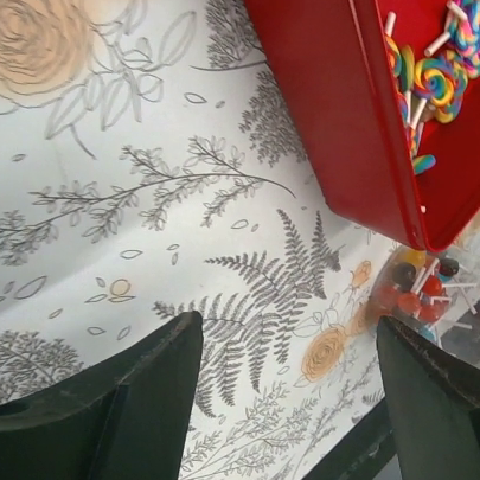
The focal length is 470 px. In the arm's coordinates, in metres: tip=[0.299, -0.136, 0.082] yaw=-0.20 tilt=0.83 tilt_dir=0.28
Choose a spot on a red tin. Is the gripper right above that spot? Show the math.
Red tin: pixel (332, 110)
Where the gripper would land: (177, 252)
Error right in the image ≈ 0.057 m
Error up in the image ≈ 0.053 m
Image right, in the arm's axes = (cos(yaw), sin(yaw)) = (cos(-0.20), sin(-0.20)) = (0.980, -0.199)
Image up, in the arm's axes = (-sin(yaw), cos(yaw)) = (0.199, 0.980)
Move = error right × image right + error up × image up = 0.057 × (0.980, -0.199) + 0.053 × (0.199, 0.980) = (0.066, 0.041) m
Target = tip + move = (0.299, -0.136) + (0.066, 0.041) = (0.365, -0.095) m
Distance to move = √(0.066² + 0.041²) = 0.078 m
Lined up (within 0.02 m)? 0.078 ≥ 0.02, so no
